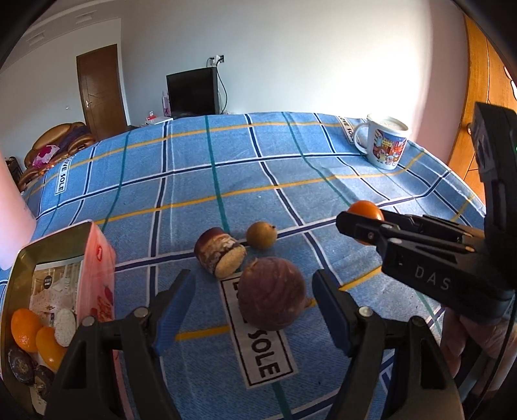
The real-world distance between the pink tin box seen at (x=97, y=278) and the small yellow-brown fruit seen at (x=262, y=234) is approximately 150 millimetres.
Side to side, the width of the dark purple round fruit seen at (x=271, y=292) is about 43 millimetres.
